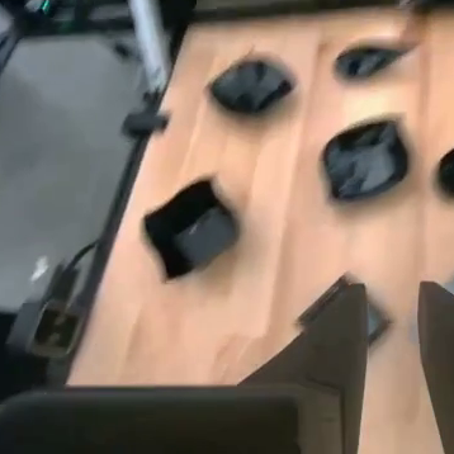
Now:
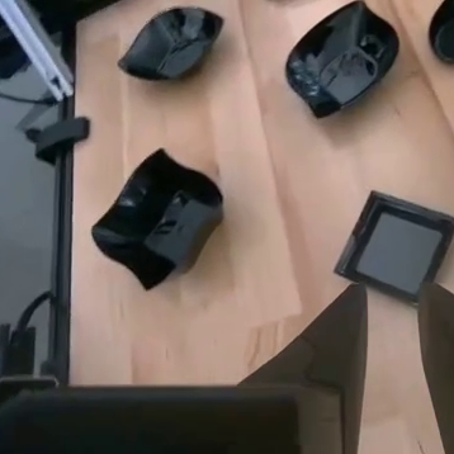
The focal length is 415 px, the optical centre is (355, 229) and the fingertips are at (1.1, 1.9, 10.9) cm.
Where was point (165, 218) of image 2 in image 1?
[196, 225]
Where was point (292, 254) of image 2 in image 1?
[274, 292]
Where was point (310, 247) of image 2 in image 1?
[289, 293]
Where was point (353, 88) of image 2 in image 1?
[365, 185]
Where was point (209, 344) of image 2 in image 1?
[195, 334]
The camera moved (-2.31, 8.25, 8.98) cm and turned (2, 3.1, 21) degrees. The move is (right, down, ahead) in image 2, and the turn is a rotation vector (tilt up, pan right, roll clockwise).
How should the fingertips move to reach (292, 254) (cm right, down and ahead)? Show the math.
Same point in image 1: (274, 292)
Lens distortion: small
Corrected for the turn = (274, 292) rotated by (-2, -3.1, -21) degrees = (282, 337)
Disparity in y = 337 − 254 = 83 px
Pixels from centre = 337 − 229 = 108 px
Depth = (focal length × move down − pixels from centre × move ahead) / disparity = (415 × 8.25 − 108 × 8.98) / 83 = (3423.75 − 969.84) / 83 = 2453.91 / 83 = 29.6 cm
Right of the camera = (x − centre x) × depth / focal length = (292 − 355) × 29.6 / 415 = -4.5 cm
Down from the camera = (y − centre y) × depth / focal length = (254 − 229) × 29.6 / 415 = 1.8 cm
Offset = (right, down, depth) − fingertips = (-4.5, 1.8, 29.6) − (1.1, 1.9, 10.9) = (-5.6, -0.1, 18.7) cm
Between the fingers? no
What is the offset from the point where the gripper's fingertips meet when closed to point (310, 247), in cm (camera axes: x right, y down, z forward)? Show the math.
Same point in image 1: (289, 293)
Lens distortion: small
Corrected for the turn = (289, 293) rotated by (-2, -3.1, -21) degrees = (296, 332)
Disparity in y = 332 − 247 = 85 px
Pixels from centre = 332 − 229 = 103 px
Depth = (focal length × move down − pixels from centre × move ahead) / disparity = (415 × 8.25 − 103 × 8.98) / 85 = (3423.75 − 924.94) / 85 = 2498.81 / 85 = 29.4 cm
Right of the camera = (x − centre x) × depth / focal length = (310 − 355) × 29.4 / 415 = -3.2 cm
Down from the camera = (y − centre y) × depth / focal length = (247 − 229) × 29.4 / 415 = 1.3 cm
Offset = (right, down, depth) − fingertips = (-3.2, 1.3, 29.4) − (1.1, 1.9, 10.9) = (-4.3, -0.6, 18.5) cm
Between the fingers? no
